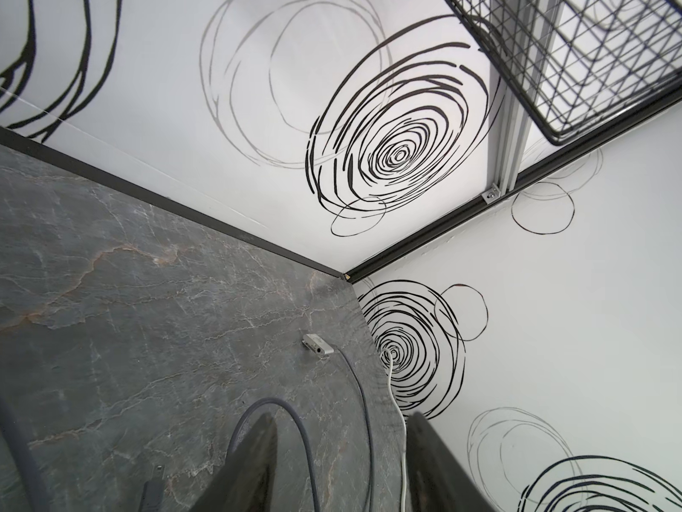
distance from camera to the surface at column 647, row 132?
Roughly 59.4 cm.

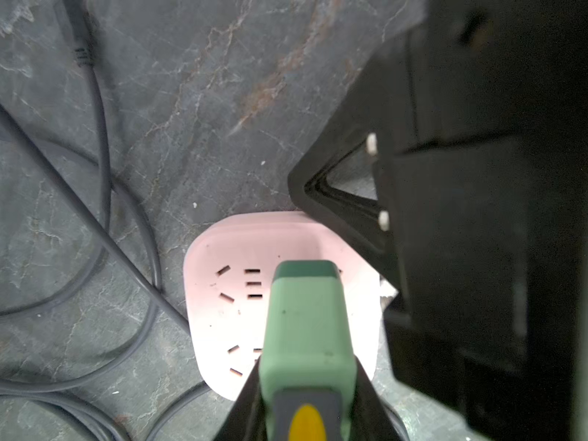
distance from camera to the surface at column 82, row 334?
Roughly 17.8 cm.

